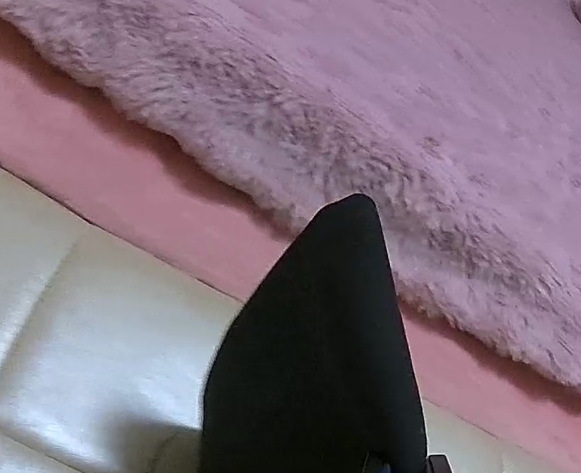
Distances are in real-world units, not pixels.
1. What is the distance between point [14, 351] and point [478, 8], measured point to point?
around 898 millimetres
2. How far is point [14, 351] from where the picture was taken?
around 319 millimetres
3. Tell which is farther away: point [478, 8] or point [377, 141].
point [478, 8]
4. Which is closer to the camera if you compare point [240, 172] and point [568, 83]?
point [240, 172]
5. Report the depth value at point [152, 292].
around 393 millimetres
